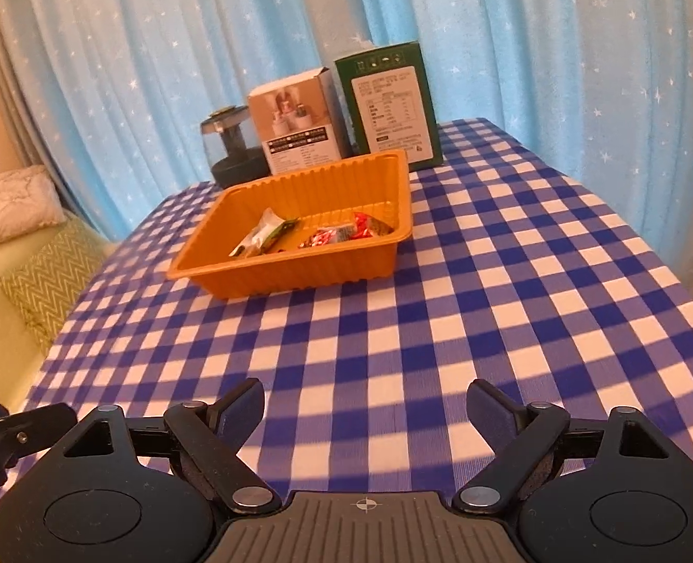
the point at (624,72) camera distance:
23.5in
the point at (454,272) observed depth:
15.0in
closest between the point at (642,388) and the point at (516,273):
the point at (642,388)
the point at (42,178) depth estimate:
47.2in
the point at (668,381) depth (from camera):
8.2in
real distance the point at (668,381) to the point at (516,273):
7.2in
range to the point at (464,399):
10.3in
